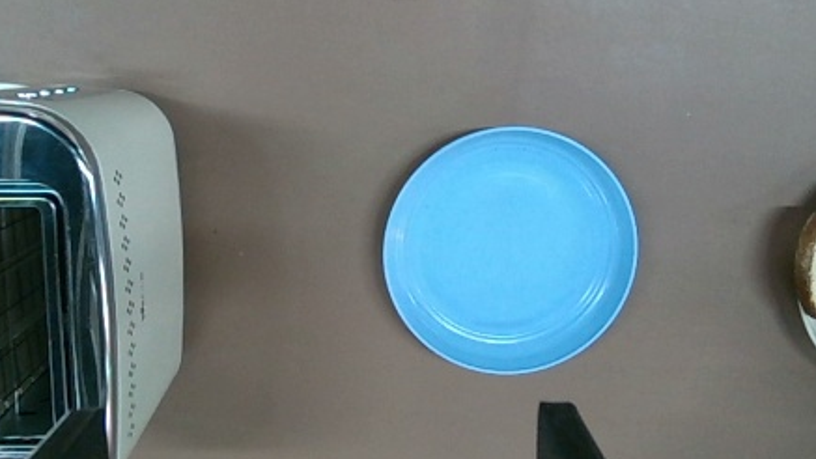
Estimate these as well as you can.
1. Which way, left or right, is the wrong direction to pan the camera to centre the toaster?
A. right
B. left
A
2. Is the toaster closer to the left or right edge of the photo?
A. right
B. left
B
